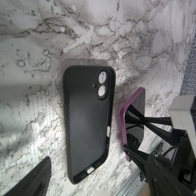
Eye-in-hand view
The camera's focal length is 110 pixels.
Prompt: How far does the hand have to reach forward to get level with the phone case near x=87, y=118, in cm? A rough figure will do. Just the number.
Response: 6

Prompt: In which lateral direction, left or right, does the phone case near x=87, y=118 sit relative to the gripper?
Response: left

